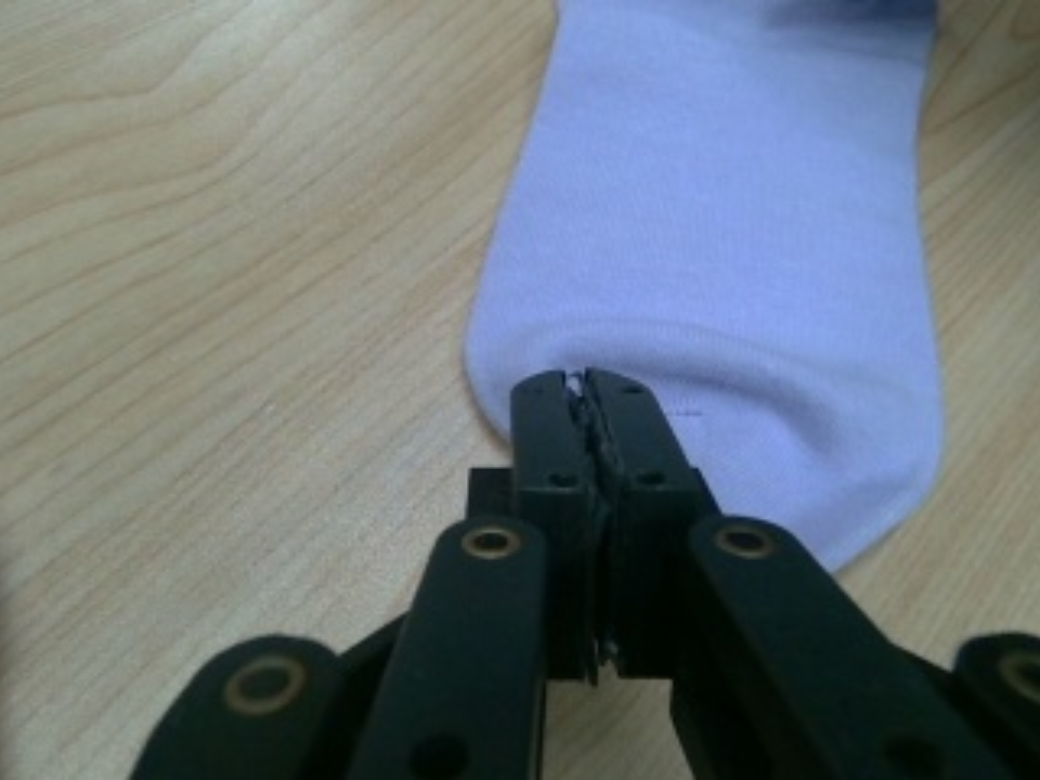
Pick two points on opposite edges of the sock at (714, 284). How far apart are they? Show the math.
Actual size: about 8.5 cm
Opposite edges: (482, 284), (924, 284)
Apparent size = 924 - 482 = 442 px
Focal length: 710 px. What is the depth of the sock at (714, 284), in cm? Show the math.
Distance = focal length * actual size / apparent size = 710 * 8.5 / 442 = 13.7 cm
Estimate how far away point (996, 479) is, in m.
0.120
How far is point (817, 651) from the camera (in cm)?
5.5
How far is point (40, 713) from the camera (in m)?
0.093
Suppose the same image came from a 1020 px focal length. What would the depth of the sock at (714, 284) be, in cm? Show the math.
Distance = focal length * actual size / apparent size = 1020 * 8.5 / 442 = 19.6 cm
